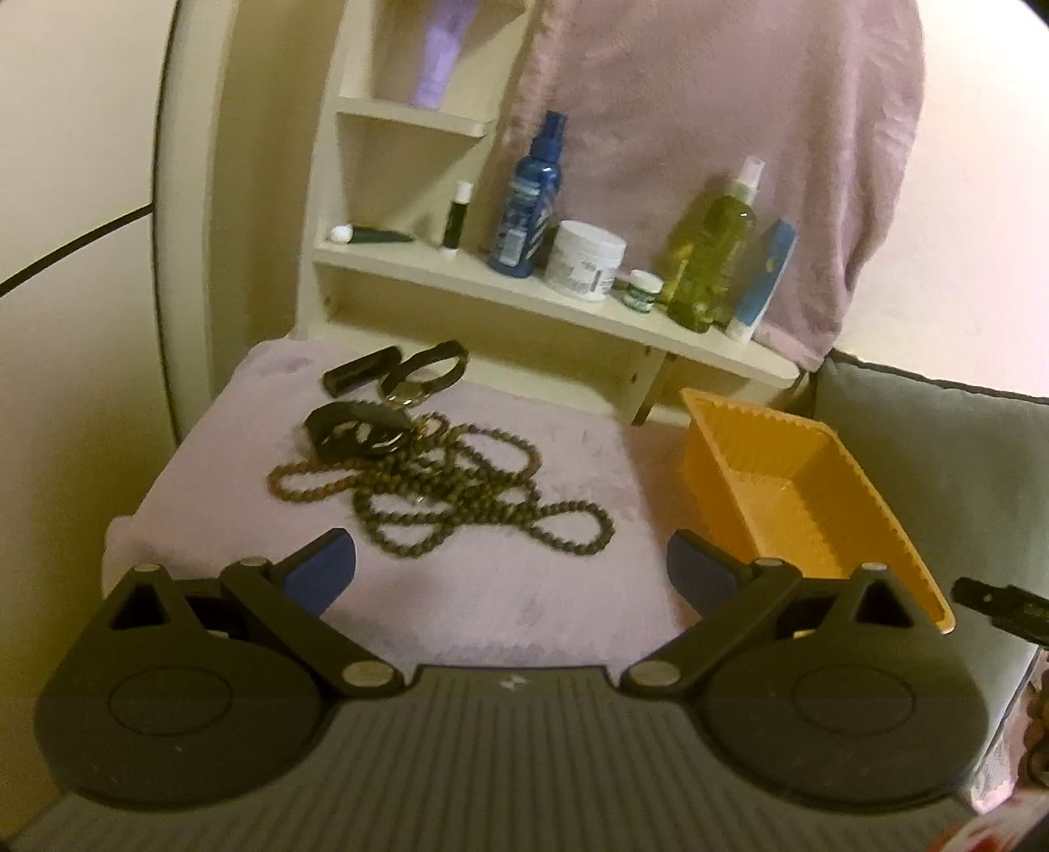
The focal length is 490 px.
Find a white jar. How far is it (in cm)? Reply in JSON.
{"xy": [584, 259], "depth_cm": 38.8}
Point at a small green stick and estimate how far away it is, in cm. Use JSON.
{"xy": [457, 217], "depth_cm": 39.3}
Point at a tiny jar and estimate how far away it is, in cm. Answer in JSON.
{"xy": [641, 290], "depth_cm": 41.8}
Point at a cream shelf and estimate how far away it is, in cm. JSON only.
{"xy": [459, 278], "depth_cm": 38.1}
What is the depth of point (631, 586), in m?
0.299
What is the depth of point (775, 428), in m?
0.415
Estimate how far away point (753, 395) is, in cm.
53.7
